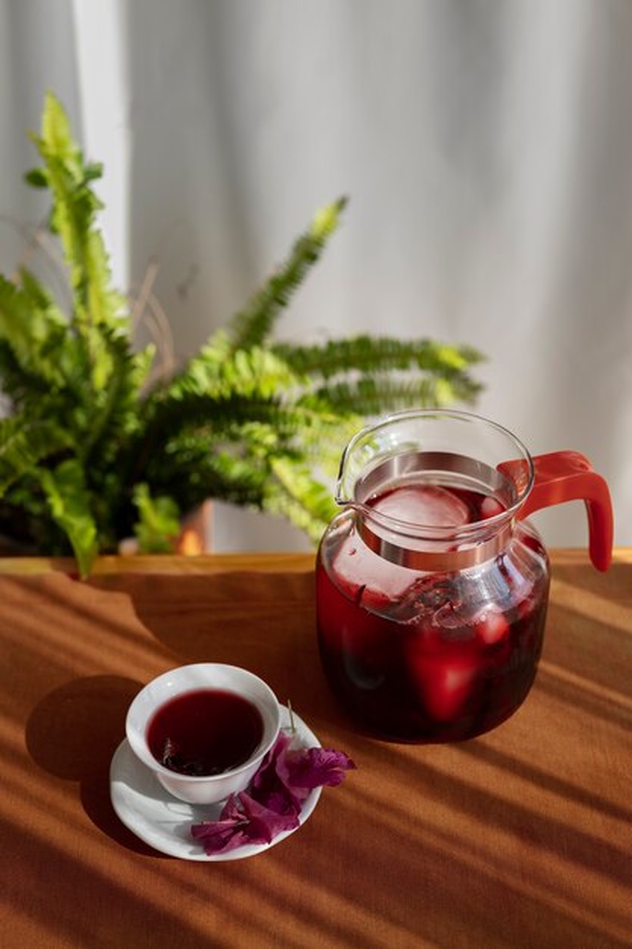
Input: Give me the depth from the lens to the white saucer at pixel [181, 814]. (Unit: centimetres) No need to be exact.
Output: About 88 cm from the camera.
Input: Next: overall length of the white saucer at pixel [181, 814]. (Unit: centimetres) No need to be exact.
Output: 11 cm.
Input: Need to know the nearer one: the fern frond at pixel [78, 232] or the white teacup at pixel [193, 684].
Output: The nearer one is the white teacup.
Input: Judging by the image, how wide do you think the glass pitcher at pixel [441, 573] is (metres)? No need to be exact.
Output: I'd estimate 0.15 m.
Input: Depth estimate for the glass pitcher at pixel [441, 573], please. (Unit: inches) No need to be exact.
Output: That's 34 in.
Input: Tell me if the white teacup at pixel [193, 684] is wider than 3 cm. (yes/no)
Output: Yes.
